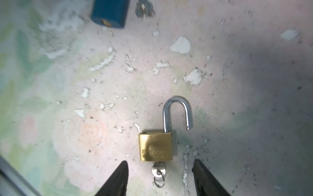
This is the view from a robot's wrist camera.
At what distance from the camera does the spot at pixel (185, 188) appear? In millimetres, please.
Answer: 119 mm.
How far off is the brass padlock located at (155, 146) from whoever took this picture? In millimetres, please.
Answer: 114 mm.
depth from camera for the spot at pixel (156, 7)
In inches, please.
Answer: 4.9 in.
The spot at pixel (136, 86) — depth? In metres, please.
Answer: 0.128 m.
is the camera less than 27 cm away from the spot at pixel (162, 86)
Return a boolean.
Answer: True
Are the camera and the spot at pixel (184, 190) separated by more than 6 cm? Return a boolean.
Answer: True
